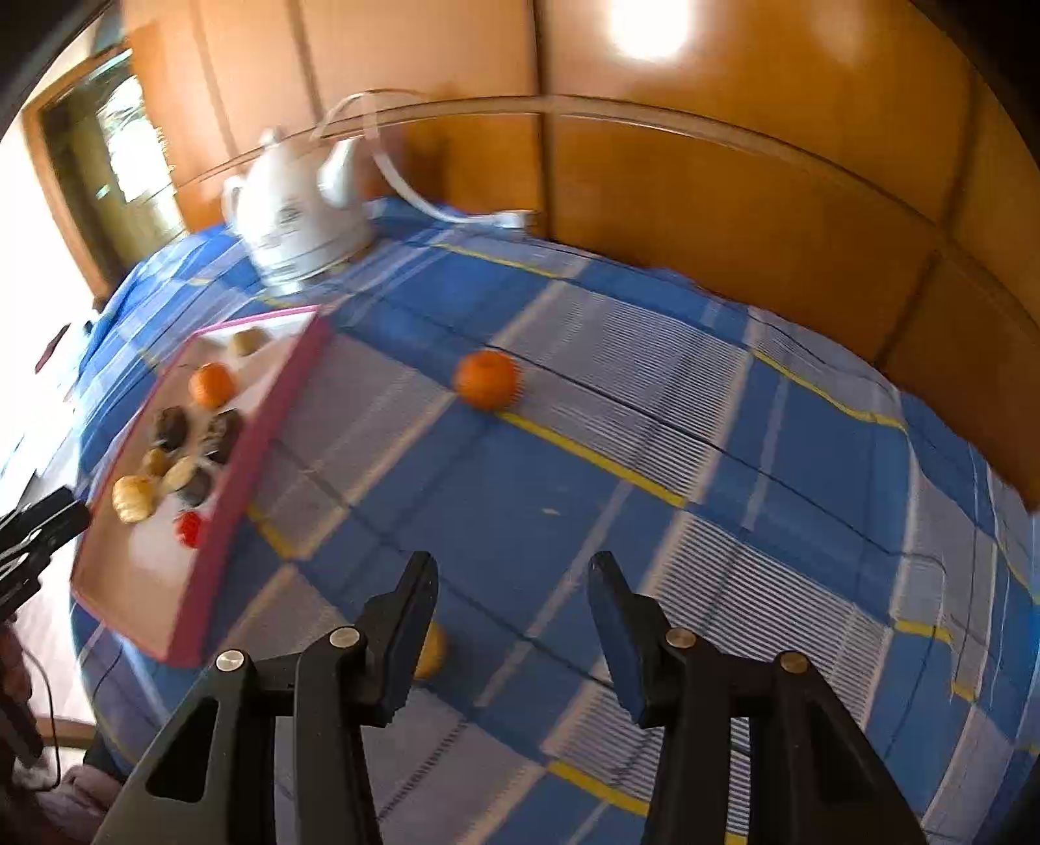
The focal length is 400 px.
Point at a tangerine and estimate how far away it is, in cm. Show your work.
Position in the image: (485, 379)
Endpoints: (453, 380), (519, 380)
Size in the image = 519 - 453 = 66 px
True size ≈ 4.2 cm
Depth = focal length · true size / size in the image = 400 · 4.2 / 66 = 25.5 cm
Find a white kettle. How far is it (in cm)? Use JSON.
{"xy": [298, 212], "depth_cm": 31.3}
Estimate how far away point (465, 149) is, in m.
0.36
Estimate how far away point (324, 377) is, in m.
0.29
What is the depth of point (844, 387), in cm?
25.0
